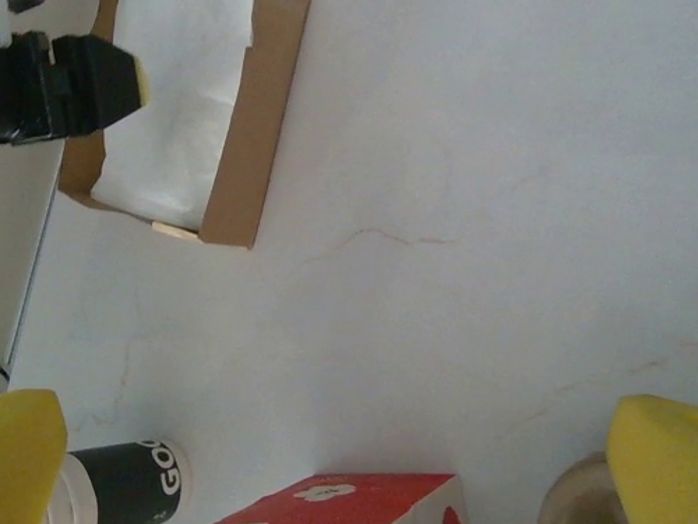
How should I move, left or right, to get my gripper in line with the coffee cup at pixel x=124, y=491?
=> I'd say left.
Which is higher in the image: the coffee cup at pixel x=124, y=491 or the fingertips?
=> In the image, the fingertips appear higher than the coffee cup at pixel x=124, y=491.
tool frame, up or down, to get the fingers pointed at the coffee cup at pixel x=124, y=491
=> It's down.
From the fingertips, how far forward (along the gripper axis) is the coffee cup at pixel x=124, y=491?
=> 0.197 m more.
